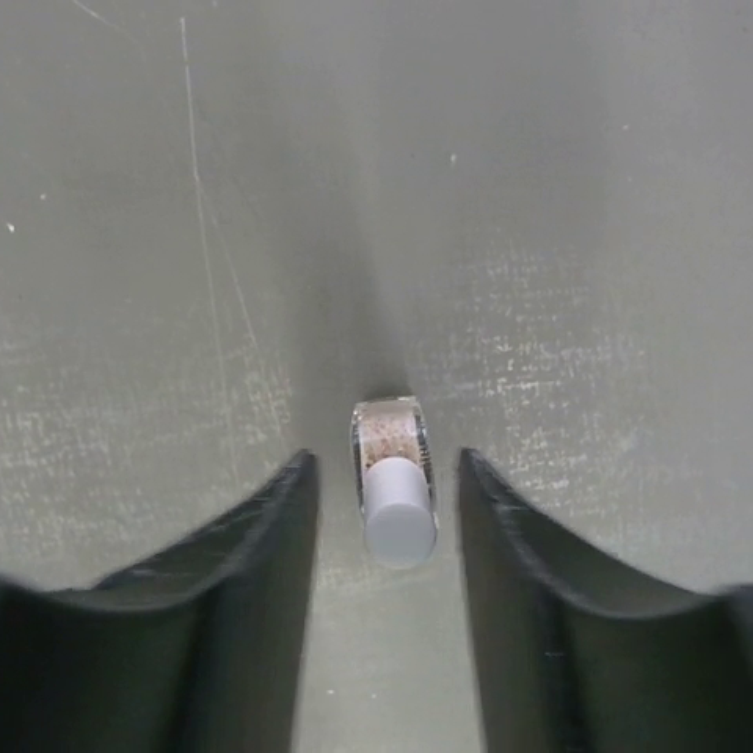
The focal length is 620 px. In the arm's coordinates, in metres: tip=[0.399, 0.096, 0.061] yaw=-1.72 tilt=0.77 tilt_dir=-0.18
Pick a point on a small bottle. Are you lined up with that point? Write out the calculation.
Small bottle: at (389, 440)
Going straight down, the gripper lands at: (389, 464)
Error right in the picture: about 0.001 m
Error up in the picture: about 0.003 m
Picture right, in the arm's axes = (cos(yaw), sin(yaw)) = (cos(-1.72), sin(-1.72)) = (-0.149, -0.989)
Picture up, in the arm's axes = (-sin(yaw), cos(yaw)) = (0.989, -0.149)
Move = error right * picture right + error up * picture up = 0.001 * (-0.149, -0.989) + 0.003 * (0.989, -0.149) = (0.003, -0.001) m
Target = tip + move = (0.399, 0.096) + (0.003, -0.001) = (0.402, 0.095) m
Distance to move = sqrt(0.003^2 + (-0.001)^2) = 0.003 m
Lined up (within 0.02 m)? 0.003 < 0.02, so yes
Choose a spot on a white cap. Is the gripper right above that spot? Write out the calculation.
White cap: at (399, 524)
Going straight down, the gripper lands at: (389, 464)
Error right in the picture: about 0.002 m
Error up in the picture: about -0.012 m
Picture right, in the arm's axes = (cos(yaw), sin(yaw)) = (cos(-1.72), sin(-1.72)) = (-0.149, -0.989)
Picture up, in the arm's axes = (-sin(yaw), cos(yaw)) = (0.989, -0.149)
Move = error right * picture right + error up * picture up = 0.002 * (-0.149, -0.989) + (-0.012) * (0.989, -0.149) = (-0.012, 0.000) m
Target = tip + move = (0.399, 0.096) + (-0.012, 0.000) = (0.387, 0.096) m
Distance to move = sqrt((-0.012)^2 + 0.000^2) = 0.012 m
Lined up (within 0.02 m)? 0.012 < 0.02, so yes
